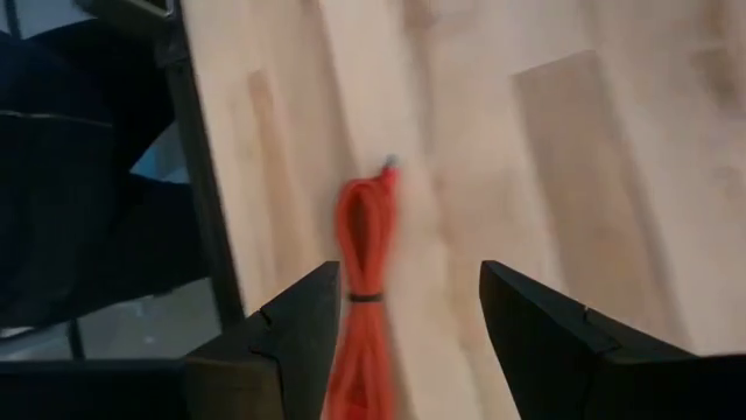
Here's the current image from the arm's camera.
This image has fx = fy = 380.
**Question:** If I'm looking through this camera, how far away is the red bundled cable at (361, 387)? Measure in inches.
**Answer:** 8.0 in or so.

